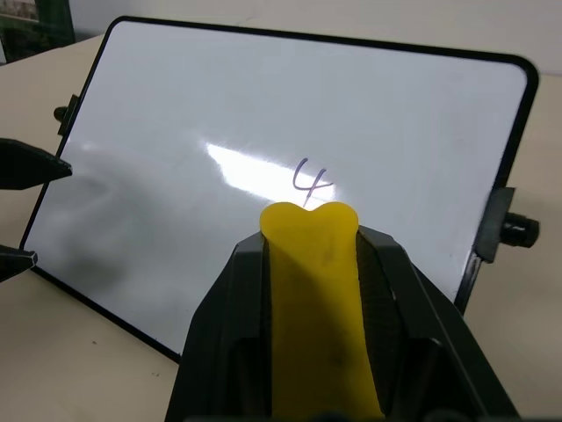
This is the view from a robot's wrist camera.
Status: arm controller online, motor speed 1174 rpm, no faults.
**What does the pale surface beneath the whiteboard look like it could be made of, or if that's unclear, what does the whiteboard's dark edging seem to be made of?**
Edging looks like black plastic or rubber

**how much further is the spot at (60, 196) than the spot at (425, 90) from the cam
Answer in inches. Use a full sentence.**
The distance from the camera to the spot at (60, 196) minus the distance to the spot at (425, 90) comes out to 3.0 inches.

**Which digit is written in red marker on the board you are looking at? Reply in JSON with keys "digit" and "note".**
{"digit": "4", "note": "The marking is purple, not red."}

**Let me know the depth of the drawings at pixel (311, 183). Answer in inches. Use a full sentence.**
In camera coordinates, the drawings at pixel (311, 183) have a depth of 7.3 inches.

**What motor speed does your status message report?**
1174 rpm

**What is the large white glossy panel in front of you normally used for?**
Writing and drawing with erasable markers

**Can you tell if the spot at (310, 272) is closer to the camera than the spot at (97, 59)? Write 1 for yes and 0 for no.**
1

